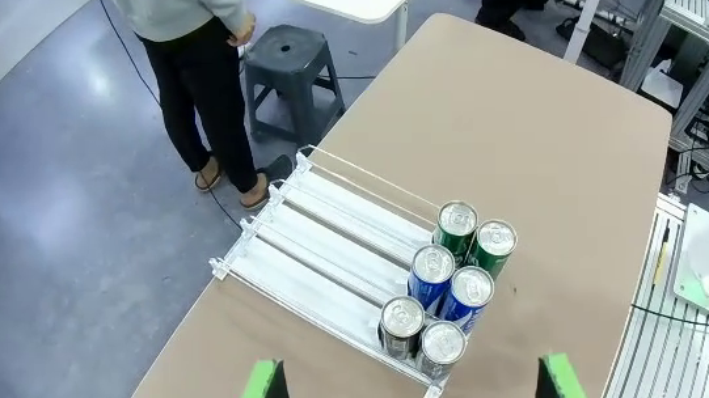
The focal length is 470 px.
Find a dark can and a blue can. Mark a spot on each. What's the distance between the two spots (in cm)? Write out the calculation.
Dark can: pixel (494, 242), depth ≈ 58.0 cm
Blue can: pixel (433, 265), depth ≈ 56.0 cm
Difference across the image ≈ 8.2 cm
Depth difference = 58.0 − 56.0 = 2.0 cm
Distance = √(difference across the image² + depth difference²) = √(8.2² + 2.0²) = 8.4 cm
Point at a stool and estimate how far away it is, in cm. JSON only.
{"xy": [287, 59], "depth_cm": 160.6}
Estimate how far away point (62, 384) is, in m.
1.32
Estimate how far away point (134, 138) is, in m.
1.90
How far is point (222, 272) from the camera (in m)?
0.67
